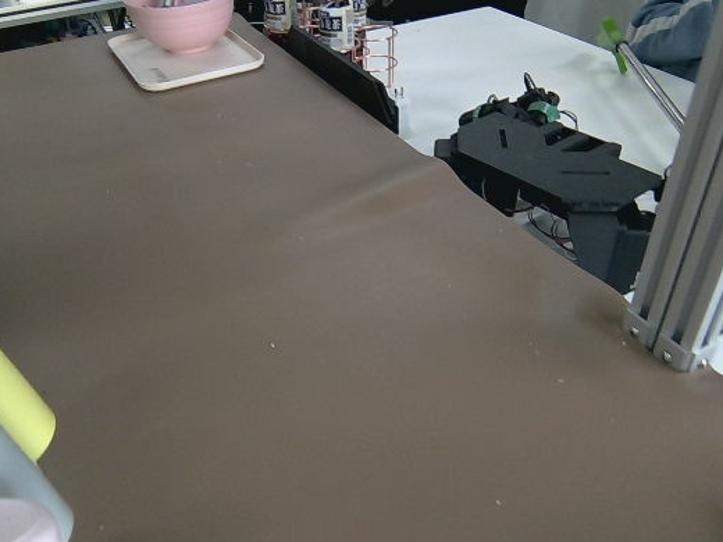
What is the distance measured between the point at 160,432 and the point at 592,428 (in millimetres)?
323

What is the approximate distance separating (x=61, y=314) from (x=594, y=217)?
1.767 feet

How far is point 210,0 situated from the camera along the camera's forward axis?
1.088 m

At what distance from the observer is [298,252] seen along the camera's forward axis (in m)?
0.666

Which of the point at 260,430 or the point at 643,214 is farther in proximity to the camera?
the point at 643,214

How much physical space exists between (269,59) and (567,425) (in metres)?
0.876

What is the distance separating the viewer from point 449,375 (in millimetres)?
522

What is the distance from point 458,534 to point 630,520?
111mm

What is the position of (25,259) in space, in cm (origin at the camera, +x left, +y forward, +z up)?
(35.7, 67.8, 1.3)

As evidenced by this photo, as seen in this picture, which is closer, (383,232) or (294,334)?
(294,334)

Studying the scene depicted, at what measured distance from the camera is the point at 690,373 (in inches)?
19.95

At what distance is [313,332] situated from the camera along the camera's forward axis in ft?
1.868

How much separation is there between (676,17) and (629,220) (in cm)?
75.3

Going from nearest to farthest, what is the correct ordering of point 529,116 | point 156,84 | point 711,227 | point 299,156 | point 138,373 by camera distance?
point 711,227 → point 138,373 → point 299,156 → point 529,116 → point 156,84

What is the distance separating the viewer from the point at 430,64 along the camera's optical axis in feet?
4.459

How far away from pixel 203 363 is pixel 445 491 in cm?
23.0

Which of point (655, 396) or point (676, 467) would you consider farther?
point (655, 396)

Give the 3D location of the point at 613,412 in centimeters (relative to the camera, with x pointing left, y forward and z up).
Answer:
(-18.9, 48.5, -10.6)

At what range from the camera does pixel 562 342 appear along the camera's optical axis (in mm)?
546

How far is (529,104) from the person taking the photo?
951mm

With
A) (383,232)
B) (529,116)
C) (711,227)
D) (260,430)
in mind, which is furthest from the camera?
(529,116)

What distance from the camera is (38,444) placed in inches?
15.00

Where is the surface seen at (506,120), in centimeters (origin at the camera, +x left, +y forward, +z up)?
(-19.0, 84.4, 19.8)
